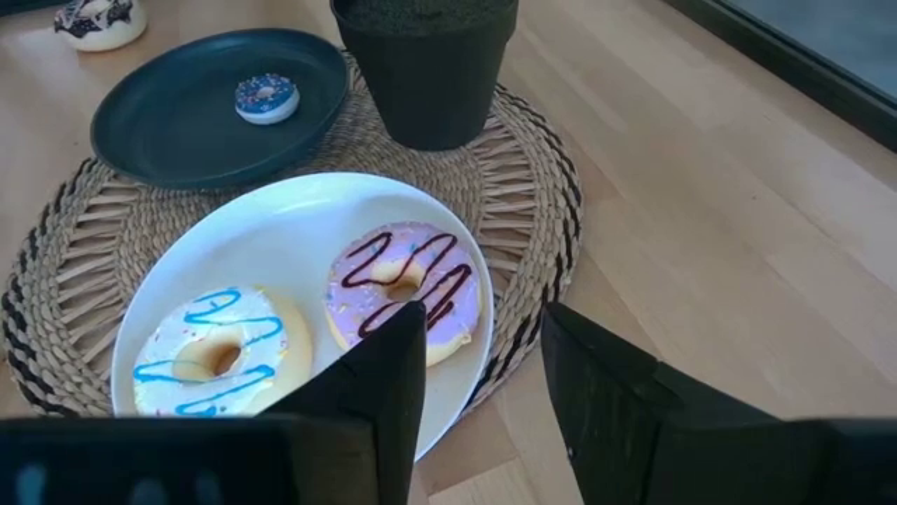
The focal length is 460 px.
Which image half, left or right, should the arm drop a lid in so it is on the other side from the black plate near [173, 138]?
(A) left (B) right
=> B
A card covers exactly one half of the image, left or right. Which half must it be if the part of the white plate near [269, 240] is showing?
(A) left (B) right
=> B
